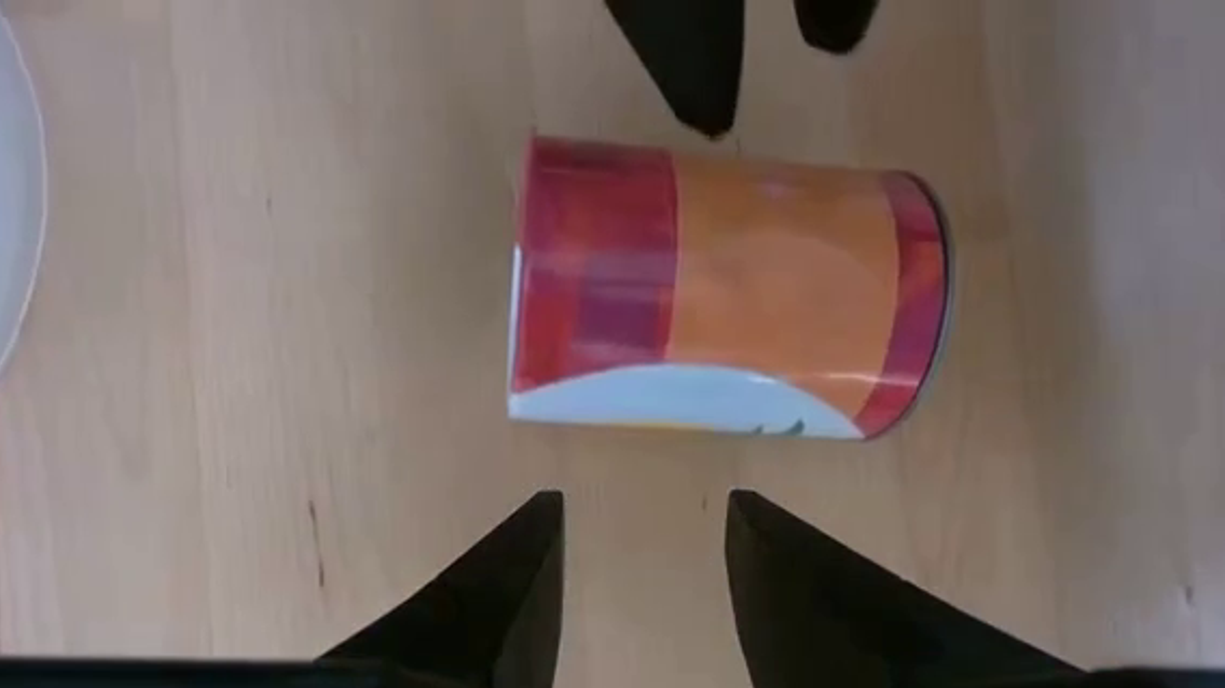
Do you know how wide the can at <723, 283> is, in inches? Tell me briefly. The breadth of the can at <723, 283> is about 2.2 in.
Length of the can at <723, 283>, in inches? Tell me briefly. The longest side of the can at <723, 283> is approximately 3.5 in.
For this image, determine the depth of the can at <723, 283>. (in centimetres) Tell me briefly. From where the picture was taken, the can at <723, 283> is about 13.3 cm away.
